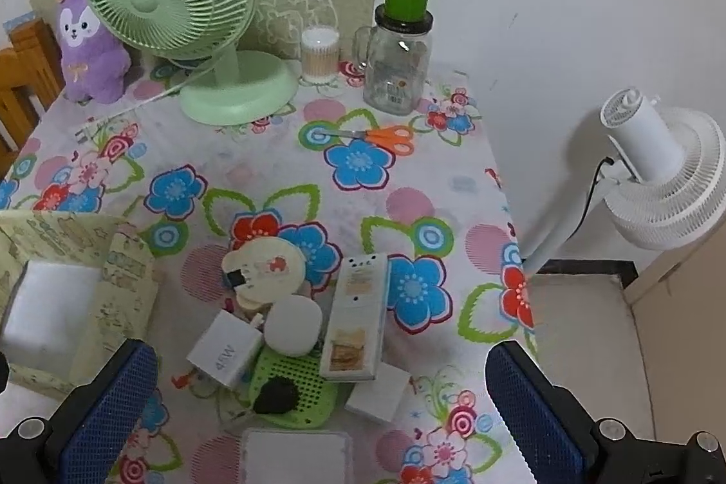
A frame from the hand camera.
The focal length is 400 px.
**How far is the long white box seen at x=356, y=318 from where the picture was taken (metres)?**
0.320

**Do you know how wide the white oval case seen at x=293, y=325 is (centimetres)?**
5.0

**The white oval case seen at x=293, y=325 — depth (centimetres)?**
32.9

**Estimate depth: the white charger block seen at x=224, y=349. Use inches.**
12.4

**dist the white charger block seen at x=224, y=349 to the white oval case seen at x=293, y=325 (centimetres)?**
6.2

